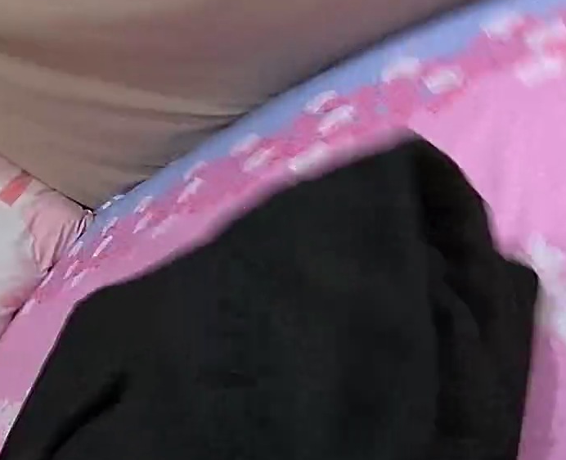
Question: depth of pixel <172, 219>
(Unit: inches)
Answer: 20.7

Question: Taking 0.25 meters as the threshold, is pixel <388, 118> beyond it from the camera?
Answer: Yes.

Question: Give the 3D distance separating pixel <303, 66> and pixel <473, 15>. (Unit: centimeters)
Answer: 19.5

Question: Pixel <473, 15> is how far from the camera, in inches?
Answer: 17.4

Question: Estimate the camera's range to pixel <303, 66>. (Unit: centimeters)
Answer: 55.8

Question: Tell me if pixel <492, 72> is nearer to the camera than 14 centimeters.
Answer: No.

